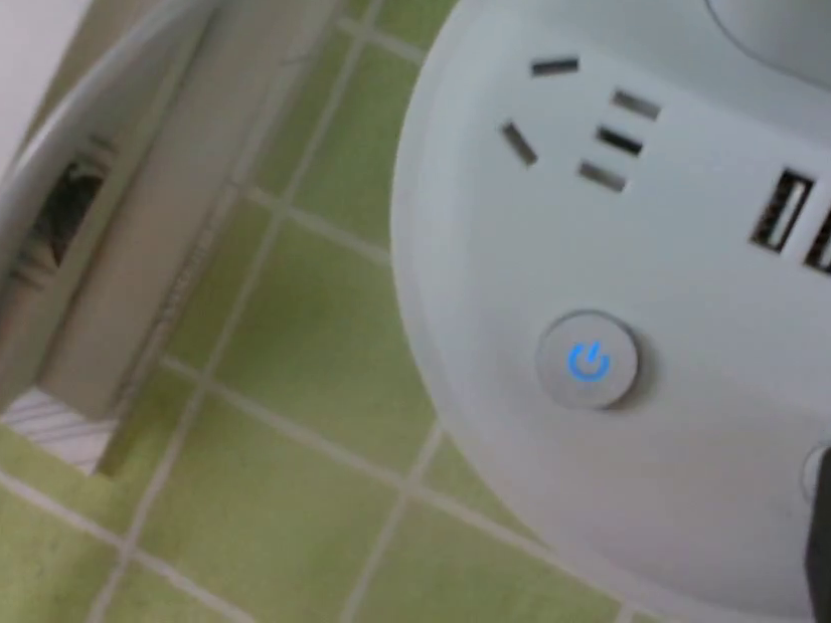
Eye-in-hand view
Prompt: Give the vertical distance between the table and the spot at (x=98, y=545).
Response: around 0 mm

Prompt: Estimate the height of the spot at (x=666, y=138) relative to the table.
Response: around 30 mm

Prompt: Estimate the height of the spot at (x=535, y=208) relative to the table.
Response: around 30 mm

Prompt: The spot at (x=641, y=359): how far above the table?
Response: around 30 mm

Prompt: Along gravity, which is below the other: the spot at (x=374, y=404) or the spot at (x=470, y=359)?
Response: the spot at (x=374, y=404)

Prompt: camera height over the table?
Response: around 170 mm

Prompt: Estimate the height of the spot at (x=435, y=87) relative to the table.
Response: around 27 mm

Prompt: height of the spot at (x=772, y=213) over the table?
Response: around 30 mm

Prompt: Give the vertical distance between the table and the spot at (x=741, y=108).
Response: around 30 mm

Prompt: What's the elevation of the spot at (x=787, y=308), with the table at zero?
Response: around 30 mm

